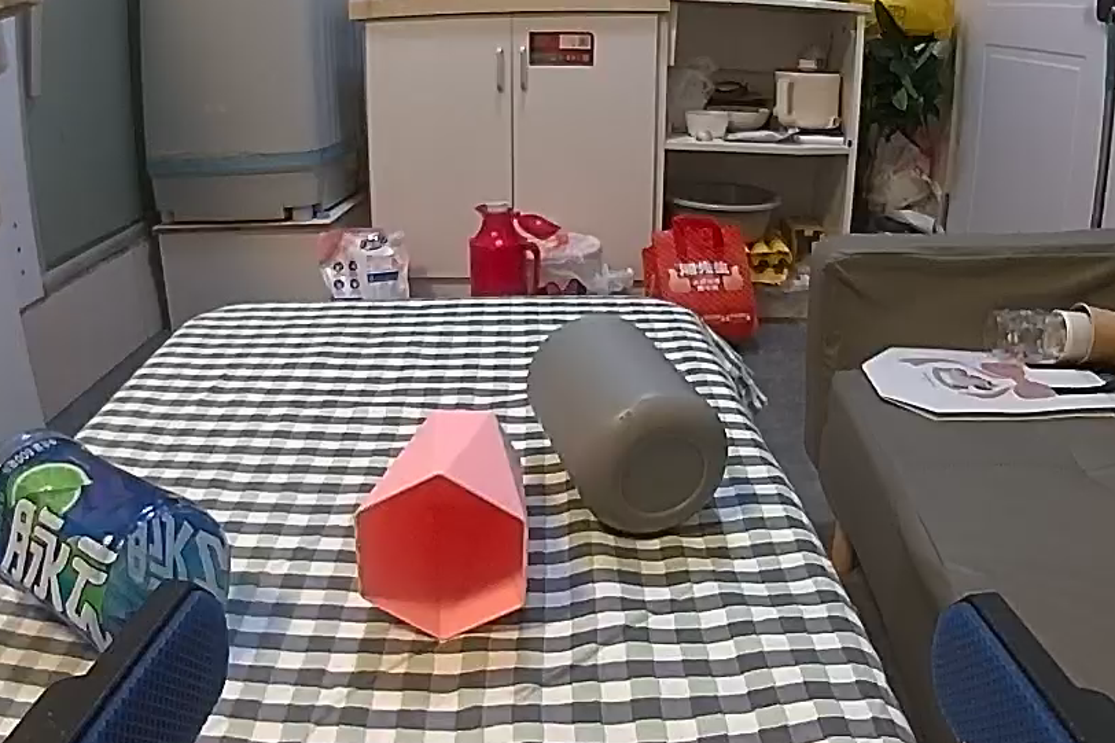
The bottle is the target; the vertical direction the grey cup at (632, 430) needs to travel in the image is down.
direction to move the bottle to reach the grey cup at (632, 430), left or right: right
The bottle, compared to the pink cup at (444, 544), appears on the left side in the image.
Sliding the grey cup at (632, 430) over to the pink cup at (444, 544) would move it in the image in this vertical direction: down.
